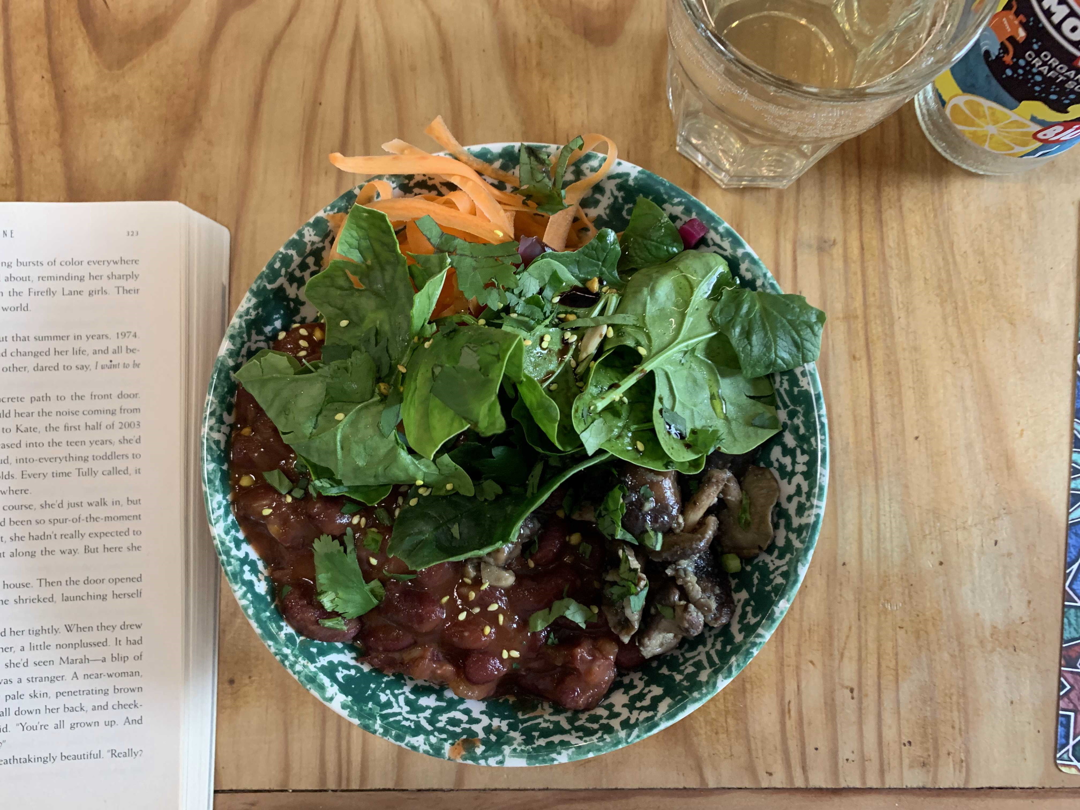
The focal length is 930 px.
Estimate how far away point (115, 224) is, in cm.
35.6
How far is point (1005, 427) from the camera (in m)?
0.35
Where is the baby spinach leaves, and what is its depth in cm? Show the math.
Location: (769, 329)
Endpoints: (713, 313), (820, 346)
Size in pixels = √((820 - 713)² + (346 - 313)²) = 112 px
Actual size ≈ 3.6 cm
Distance from the camera = focal length · actual size / size in pixels = 930 · 3.6 / 112 = 29.9 cm
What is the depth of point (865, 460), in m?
0.35
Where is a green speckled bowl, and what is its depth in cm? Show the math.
Location: (510, 718)
Endpoints: (203, 477), (799, 580)
Size in pixels = √((799 - 203)² + (580 - 477)²) = 605 px
Actual size ≈ 20.2 cm
Distance from the camera = focal length · actual size / size in pixels = 930 · 20.2 / 605 = 31.1 cm
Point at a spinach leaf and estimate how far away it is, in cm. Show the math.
Location: (467, 522)
Endpoints: (388, 552), (608, 457)
Size in pixels = √((608 - 388)² + (552 - 457)²) = 240 px
Actual size ≈ 7.7 cm
Distance from the camera = focal length · actual size / size in pixels = 930 · 7.7 / 240 = 29.8 cm
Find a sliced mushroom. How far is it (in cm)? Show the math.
Location: (623, 606)
Endpoints: (623, 642), (625, 545)
Size in pixels = √((625 - 623)² + (642 - 545)²) = 97 px
Actual size ≈ 3.2 cm
Distance from the camera = focal length · actual size / size in pixels = 930 · 3.2 / 97 = 30.7 cm
